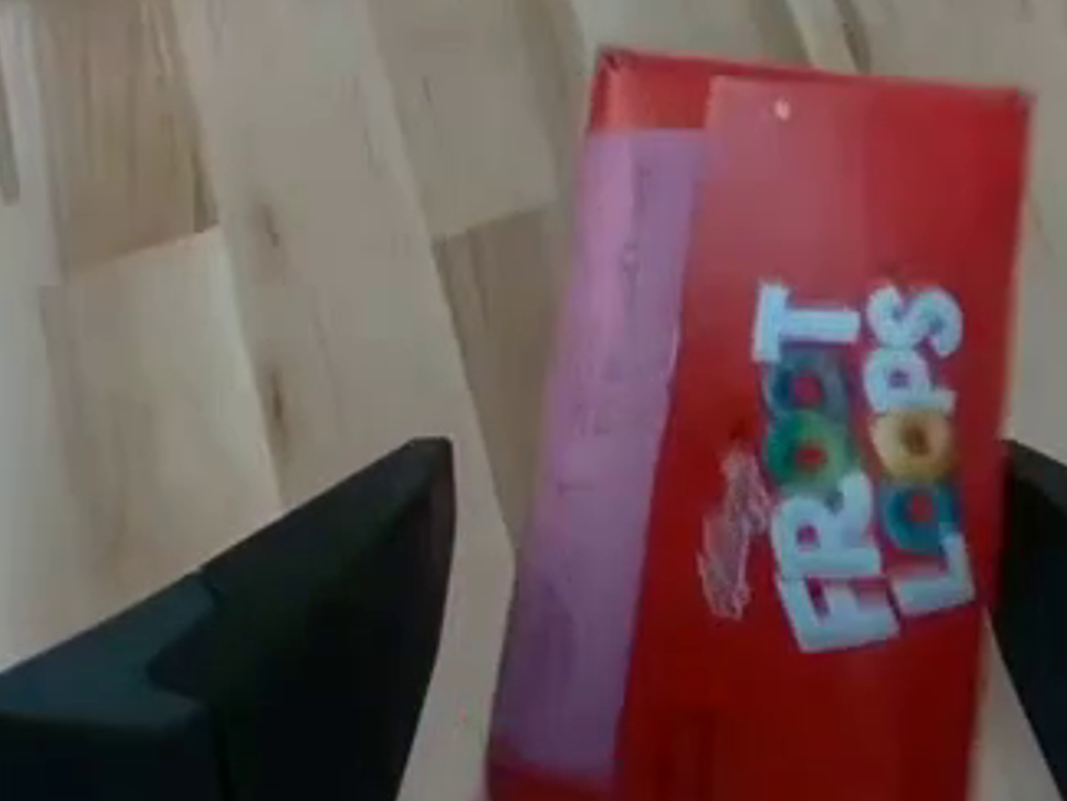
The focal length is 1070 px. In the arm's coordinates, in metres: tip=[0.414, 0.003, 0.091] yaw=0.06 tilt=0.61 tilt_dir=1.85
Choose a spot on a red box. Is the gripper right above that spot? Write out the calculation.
Red box: at (737, 704)
Where the gripper would land: (730, 492)
Gap right in the image ≈ 0.002 m
Gap up in the image ≈ -0.019 m
Image right, in the arm's axes = (cos(yaw), sin(yaw)) = (cos(0.06), sin(0.06)) = (0.998, 0.060)
Image up, in the arm's axes = (-sin(yaw), cos(yaw)) = (-0.060, 0.998)
Move = gap right × image right + gap up × image up = 0.002 × (0.998, 0.060) + (-0.019) × (-0.060, 0.998) = (0.003, -0.019) m
Goal = tip + move = (0.414, 0.003) + (0.003, -0.019) = (0.417, -0.016) m
Length of the move = √(0.003² + (-0.019)²) = 0.019 m
Lined up (within 0.02 m)? 0.019 < 0.02, so yes
